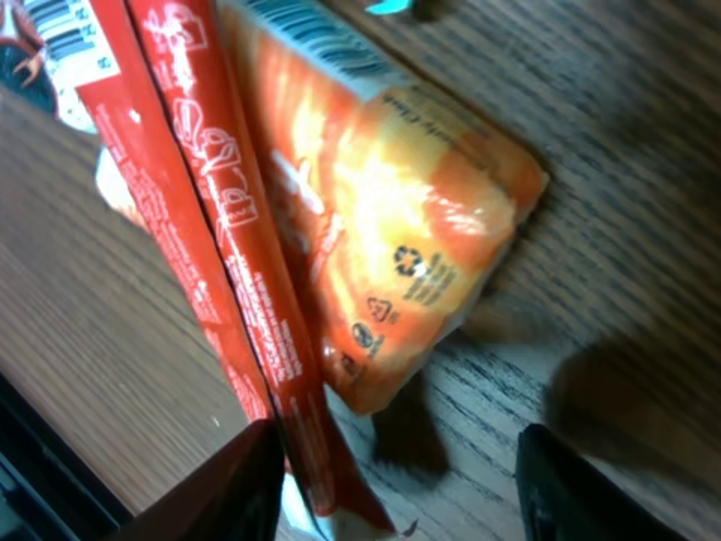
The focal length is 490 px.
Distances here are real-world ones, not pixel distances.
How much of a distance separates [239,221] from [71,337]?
0.154 metres

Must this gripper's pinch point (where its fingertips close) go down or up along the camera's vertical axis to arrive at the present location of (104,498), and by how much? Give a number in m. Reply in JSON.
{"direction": "down", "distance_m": 0.066}

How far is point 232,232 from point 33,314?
0.172 meters

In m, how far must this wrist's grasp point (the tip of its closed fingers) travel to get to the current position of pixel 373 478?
0.043

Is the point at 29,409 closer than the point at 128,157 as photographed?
No

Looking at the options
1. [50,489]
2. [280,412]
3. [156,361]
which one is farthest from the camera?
[50,489]

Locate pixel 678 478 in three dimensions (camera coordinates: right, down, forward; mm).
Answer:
(59, 39, 85)

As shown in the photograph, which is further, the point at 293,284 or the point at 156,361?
the point at 156,361

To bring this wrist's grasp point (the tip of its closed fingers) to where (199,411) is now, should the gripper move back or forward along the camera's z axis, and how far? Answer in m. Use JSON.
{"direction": "forward", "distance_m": 0.072}

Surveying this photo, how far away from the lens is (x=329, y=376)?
3.50 inches

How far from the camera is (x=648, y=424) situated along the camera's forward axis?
0.280ft

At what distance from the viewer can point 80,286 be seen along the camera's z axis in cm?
18.0

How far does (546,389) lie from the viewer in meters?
0.094

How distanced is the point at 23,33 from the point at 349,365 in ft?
0.345

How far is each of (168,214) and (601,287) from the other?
2.91 inches

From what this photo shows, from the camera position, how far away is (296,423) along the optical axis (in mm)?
88

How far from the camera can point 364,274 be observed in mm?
75

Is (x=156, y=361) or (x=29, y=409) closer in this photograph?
(x=156, y=361)

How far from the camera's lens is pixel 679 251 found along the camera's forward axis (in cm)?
7.3

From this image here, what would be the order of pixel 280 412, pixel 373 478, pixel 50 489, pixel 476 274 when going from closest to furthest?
pixel 476 274
pixel 280 412
pixel 373 478
pixel 50 489

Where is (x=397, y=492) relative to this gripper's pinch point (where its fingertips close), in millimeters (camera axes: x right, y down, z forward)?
(1, 24, 34)

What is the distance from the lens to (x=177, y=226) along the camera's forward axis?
82mm

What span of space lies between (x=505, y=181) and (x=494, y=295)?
0.033 m

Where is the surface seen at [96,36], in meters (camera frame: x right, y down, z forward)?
(-0.038, -0.034, 0.073)

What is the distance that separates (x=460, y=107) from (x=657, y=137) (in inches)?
1.20

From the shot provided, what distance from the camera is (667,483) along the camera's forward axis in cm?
8.7

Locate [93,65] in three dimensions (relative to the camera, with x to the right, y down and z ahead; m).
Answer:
(-0.039, -0.031, 0.076)
